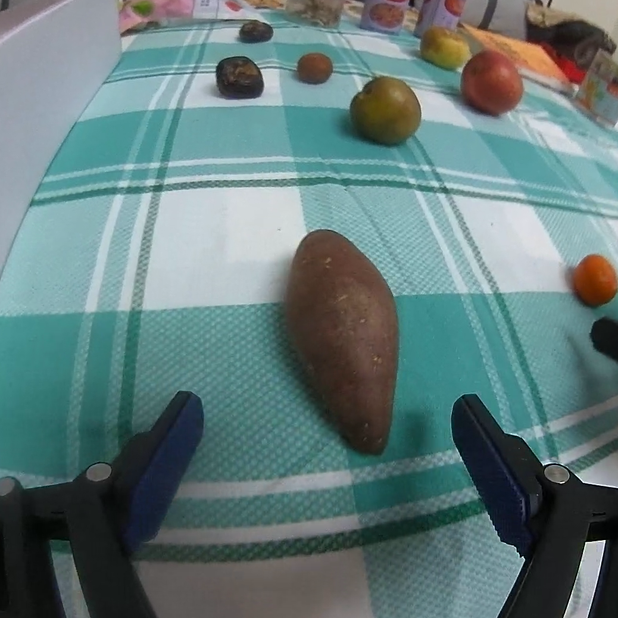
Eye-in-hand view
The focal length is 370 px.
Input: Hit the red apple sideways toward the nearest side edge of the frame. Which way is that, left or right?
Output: right
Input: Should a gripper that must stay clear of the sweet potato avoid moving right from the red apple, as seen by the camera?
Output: no
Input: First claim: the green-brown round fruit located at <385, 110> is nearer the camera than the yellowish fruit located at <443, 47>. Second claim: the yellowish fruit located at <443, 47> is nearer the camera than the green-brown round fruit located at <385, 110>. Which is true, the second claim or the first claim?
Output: the first claim
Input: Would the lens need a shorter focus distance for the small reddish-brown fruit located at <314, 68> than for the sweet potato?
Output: no
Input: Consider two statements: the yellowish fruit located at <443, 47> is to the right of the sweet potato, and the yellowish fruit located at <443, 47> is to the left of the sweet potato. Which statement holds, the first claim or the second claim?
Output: the first claim
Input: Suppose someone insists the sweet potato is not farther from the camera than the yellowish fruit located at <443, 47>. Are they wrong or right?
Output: right
